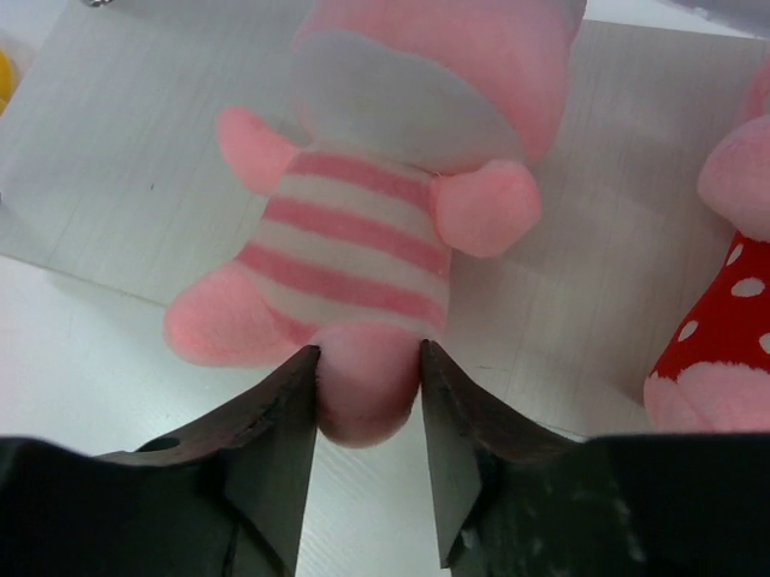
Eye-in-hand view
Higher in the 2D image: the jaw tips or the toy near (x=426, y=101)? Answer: the toy near (x=426, y=101)
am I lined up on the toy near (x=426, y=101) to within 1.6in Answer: no
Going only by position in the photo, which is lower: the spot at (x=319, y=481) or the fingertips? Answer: the spot at (x=319, y=481)
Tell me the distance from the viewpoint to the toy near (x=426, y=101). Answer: approximately 5.6in
